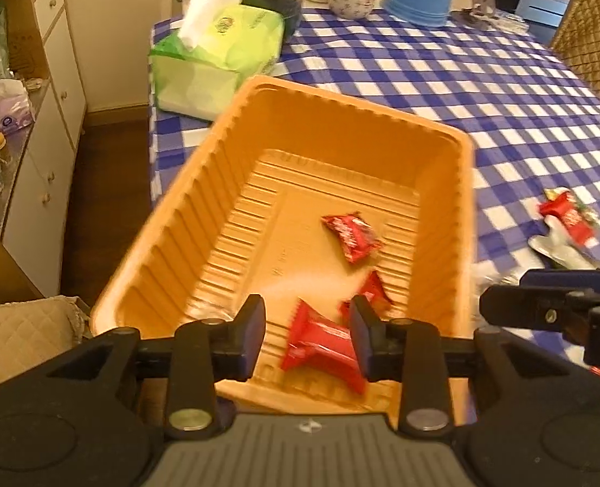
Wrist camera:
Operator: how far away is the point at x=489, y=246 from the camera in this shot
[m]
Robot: 0.352 metres
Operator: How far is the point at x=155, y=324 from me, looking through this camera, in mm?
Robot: 253 millimetres
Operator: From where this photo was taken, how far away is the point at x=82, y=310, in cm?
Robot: 65.9 centimetres
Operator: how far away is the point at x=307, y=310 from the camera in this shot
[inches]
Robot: 10.7 inches
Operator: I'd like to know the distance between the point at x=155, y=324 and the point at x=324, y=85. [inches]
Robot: 13.5 inches
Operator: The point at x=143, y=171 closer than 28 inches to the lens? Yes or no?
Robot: no
